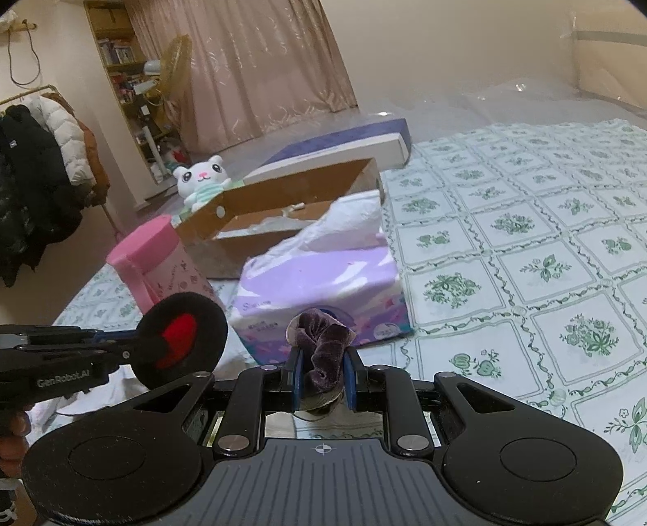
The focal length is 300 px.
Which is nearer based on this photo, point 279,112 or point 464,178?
point 464,178

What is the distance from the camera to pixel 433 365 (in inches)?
7.97

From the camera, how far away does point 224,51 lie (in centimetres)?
176.5

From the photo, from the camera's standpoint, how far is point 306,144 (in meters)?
0.78

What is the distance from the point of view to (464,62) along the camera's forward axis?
1.08m

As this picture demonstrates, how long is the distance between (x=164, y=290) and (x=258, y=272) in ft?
0.38

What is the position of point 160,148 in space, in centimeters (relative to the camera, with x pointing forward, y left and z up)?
(194.8, 121.1, 87.2)

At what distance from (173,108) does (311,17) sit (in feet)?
4.08

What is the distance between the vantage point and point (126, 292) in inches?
20.51

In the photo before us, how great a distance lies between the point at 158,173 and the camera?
6.077 ft

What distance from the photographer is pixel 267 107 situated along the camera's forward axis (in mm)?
2002

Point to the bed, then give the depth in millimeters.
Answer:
(528, 259), 252 millimeters

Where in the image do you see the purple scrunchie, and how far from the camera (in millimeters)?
(324, 349), 132 millimeters

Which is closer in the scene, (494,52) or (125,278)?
(125,278)

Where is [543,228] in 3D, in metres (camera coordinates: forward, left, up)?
(0.278, -0.246, 0.042)

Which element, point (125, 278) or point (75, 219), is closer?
point (125, 278)

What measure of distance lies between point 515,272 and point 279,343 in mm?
223

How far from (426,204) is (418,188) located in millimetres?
61

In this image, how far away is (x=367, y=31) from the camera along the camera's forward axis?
1075 millimetres
